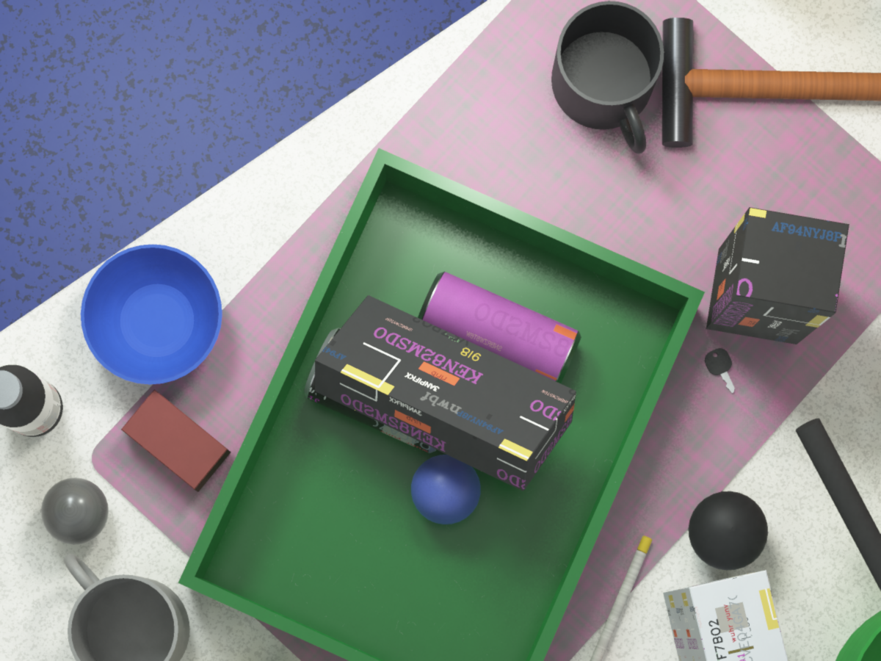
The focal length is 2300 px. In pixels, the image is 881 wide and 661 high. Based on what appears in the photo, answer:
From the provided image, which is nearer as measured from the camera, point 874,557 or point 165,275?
point 874,557

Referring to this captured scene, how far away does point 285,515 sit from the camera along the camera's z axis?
6.477ft

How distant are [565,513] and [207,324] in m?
0.348

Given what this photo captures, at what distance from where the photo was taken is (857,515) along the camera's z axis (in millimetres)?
1850

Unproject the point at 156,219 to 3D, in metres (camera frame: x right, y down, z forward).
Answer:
(-0.340, -0.132, 2.758)

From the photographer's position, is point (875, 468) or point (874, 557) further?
point (875, 468)

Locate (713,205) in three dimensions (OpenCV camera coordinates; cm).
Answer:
(23.8, -10.9, 201.4)

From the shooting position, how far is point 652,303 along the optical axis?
6.559 feet

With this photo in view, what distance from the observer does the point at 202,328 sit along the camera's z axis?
1985mm

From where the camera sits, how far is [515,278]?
2.002 meters

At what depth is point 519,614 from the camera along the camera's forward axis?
1964 mm

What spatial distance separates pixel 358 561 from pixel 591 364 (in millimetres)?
262

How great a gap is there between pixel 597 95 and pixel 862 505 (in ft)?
1.428

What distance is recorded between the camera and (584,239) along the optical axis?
76.12 inches

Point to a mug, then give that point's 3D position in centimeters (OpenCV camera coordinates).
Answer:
(125,618), at (-26.9, 24.6, 196.3)

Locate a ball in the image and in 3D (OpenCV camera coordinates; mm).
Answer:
[727,530], at (238, 166, 1910)

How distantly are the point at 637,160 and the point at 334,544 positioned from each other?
427 millimetres

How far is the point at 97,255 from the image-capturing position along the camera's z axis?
2752mm
